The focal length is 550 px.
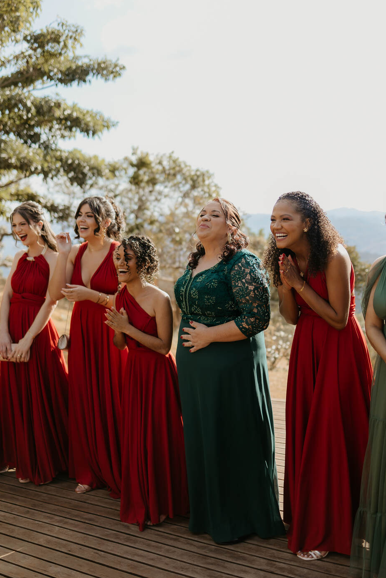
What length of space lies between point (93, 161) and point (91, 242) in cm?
1290

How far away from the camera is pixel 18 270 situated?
454cm

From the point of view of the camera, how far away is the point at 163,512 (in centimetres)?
376

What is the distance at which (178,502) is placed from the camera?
149 inches

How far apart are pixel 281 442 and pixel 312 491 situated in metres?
2.02

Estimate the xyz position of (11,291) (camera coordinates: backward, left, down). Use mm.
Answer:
(-4636, 1527, 22)

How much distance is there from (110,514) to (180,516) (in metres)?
0.50

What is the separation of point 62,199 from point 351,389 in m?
19.2

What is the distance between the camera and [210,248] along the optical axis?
11.1 ft

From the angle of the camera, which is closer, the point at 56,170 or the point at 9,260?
the point at 56,170

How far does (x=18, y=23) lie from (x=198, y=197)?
754 cm

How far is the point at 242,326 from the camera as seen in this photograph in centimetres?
321

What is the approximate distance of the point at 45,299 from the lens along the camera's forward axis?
178 inches

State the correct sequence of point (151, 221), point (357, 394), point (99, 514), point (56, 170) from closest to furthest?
point (357, 394), point (99, 514), point (56, 170), point (151, 221)

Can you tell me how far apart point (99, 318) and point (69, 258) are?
530 millimetres

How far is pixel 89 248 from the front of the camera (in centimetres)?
427

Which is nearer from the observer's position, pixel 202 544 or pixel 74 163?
pixel 202 544

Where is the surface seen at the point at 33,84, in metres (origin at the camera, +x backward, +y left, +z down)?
(-16.21, 4.72, -6.03)

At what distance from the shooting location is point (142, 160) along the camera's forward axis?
19.5 m

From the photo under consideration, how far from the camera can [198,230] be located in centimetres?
336

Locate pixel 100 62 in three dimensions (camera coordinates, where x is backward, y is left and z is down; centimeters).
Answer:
(-1592, 267, -657)

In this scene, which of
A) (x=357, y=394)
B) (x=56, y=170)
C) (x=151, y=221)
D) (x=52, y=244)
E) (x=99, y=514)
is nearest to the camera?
(x=357, y=394)
